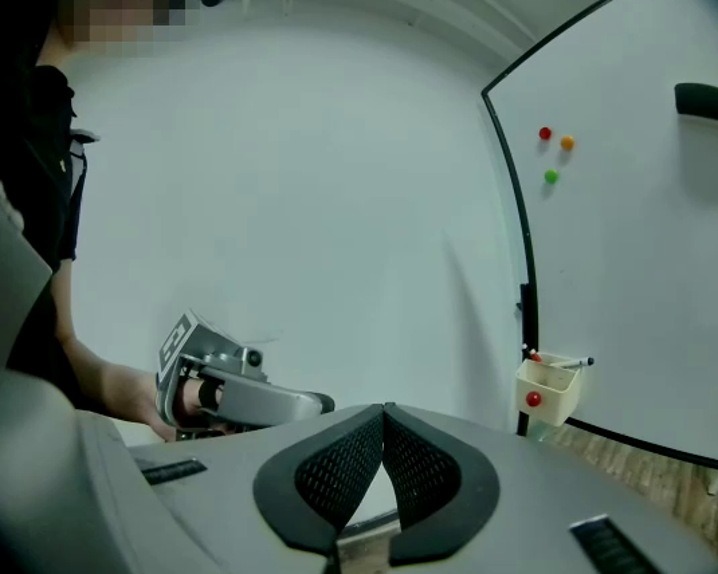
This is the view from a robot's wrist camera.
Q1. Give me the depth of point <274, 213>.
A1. Approximately 0.644 m

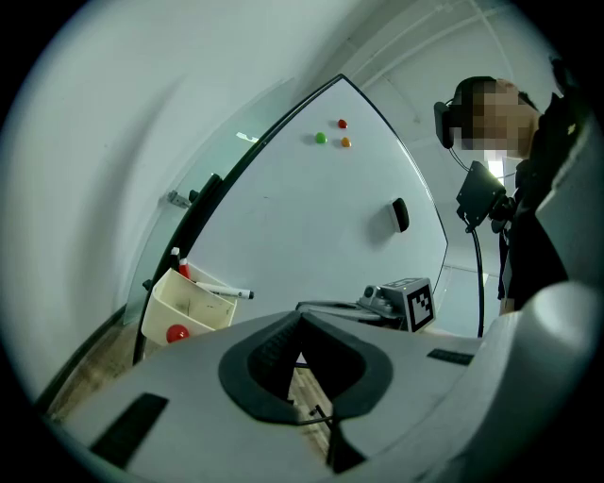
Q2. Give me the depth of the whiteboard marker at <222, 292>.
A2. Approximately 0.220 m

